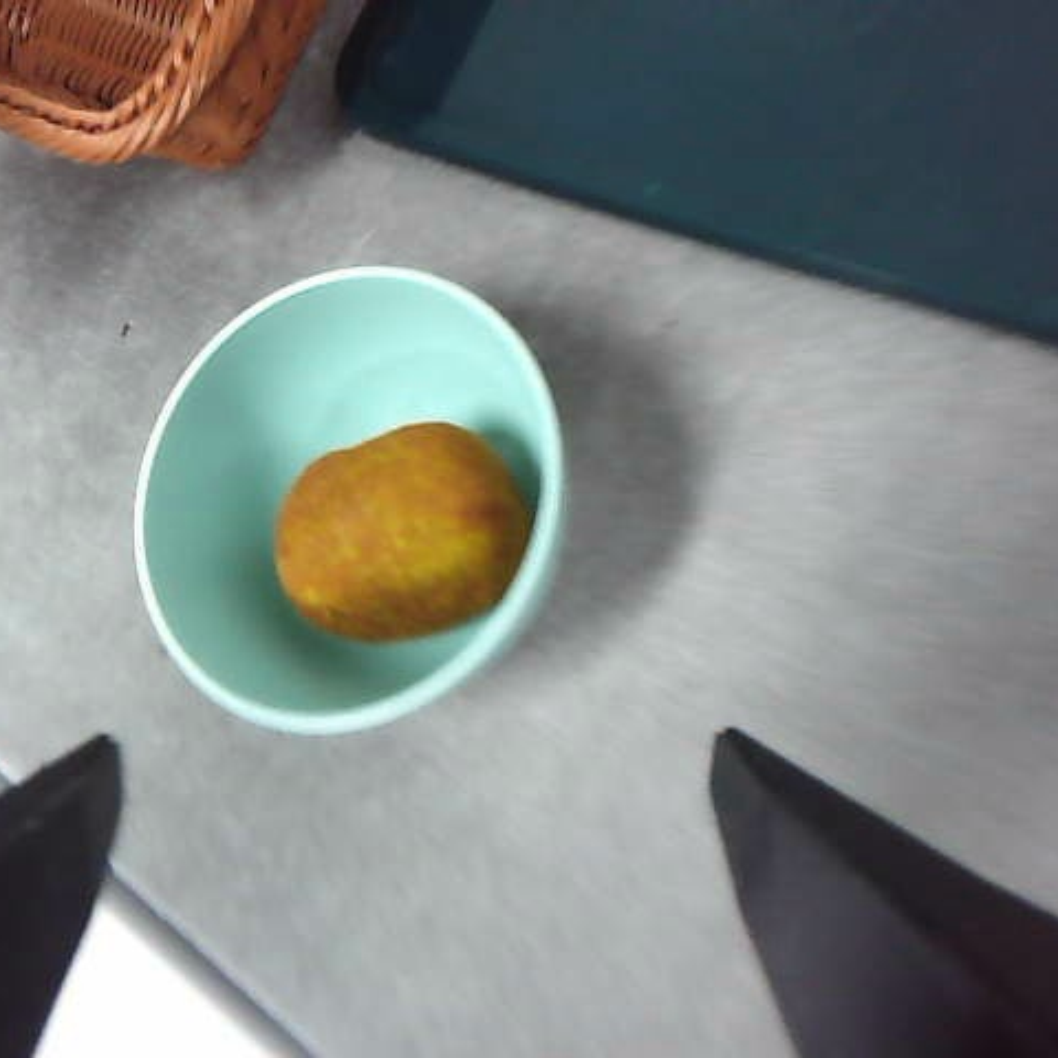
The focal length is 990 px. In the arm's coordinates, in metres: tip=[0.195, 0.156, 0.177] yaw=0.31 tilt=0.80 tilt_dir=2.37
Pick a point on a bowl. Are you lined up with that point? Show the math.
Bowl: at (219, 474)
Spot straight below the gripper: (672, 812)
Error right in the picture ≈ -0.120 m
Error up in the picture ≈ 0.097 m
Picture right, in the arm's axes = (cos(yaw), sin(yaw)) = (cos(0.31), sin(0.31)) = (0.952, 0.305)
Picture up, in the arm's axes = (-sin(yaw), cos(yaw)) = (-0.305, 0.952)
Move = error right × picture right + error up × picture up = -0.120 × (0.952, 0.305) + 0.097 × (-0.305, 0.952) = (-0.144, 0.056) m
New position = tip + move = (0.195, 0.156) + (-0.144, 0.056) = (0.051, 0.212) m
Length of the move = √((-0.144)² + 0.056²) = 0.155 m
Lined up (within 0.02 m)? 0.155 ≥ 0.02, so no
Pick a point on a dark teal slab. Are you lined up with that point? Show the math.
Dark teal slab: at (750, 135)
Spot straight below the gripper: (672, 812)
Error right in the picture ≈ 0.037 m
Error up in the picture ≈ 0.185 m
Picture right, in the arm's axes = (cos(yaw), sin(yaw)) = (cos(0.31), sin(0.31)) = (0.952, 0.305)
Picture up, in the arm's axes = (-sin(yaw), cos(yaw)) = (-0.305, 0.952)
Move = error right × picture right + error up × picture up = 0.037 × (0.952, 0.305) + 0.185 × (-0.305, 0.952) = (-0.021, 0.187) m
New position = tip + move = (0.195, 0.156) + (-0.021, 0.187) = (0.174, 0.343) m
Length of the move = √((-0.021)² + 0.187²) = 0.188 m
Lined up (within 0.02 m)? 0.188 ≥ 0.02, so no
